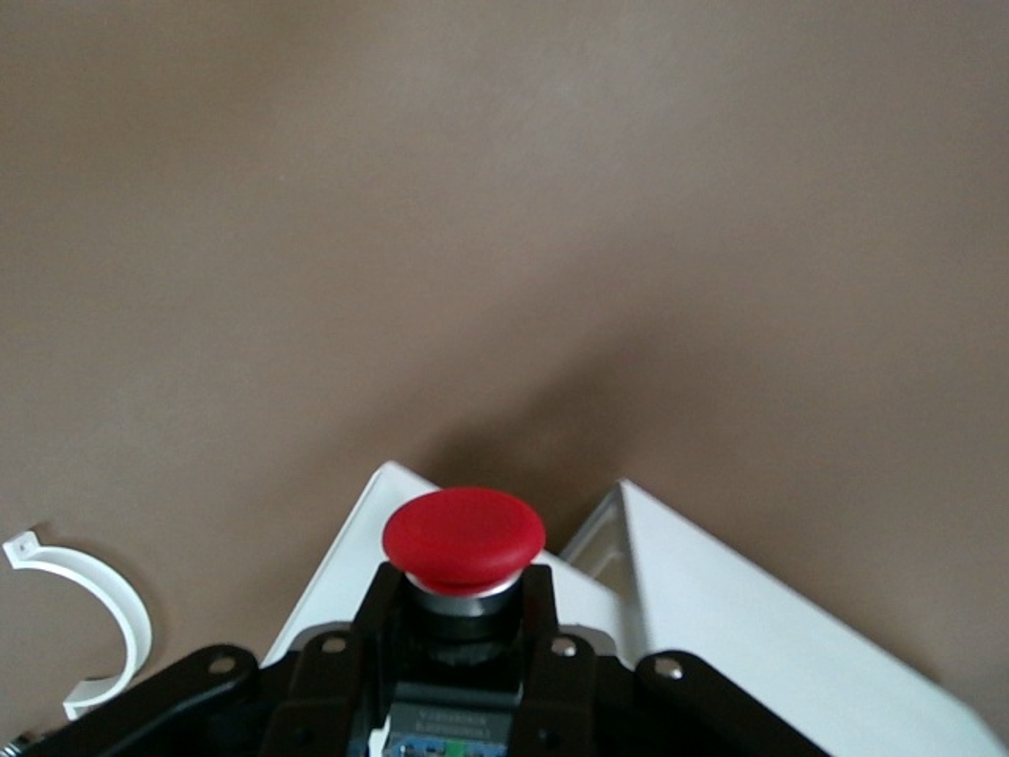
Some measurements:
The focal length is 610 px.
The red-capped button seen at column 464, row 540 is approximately 0.038 m in width.
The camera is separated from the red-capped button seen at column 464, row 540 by 0.140 m.
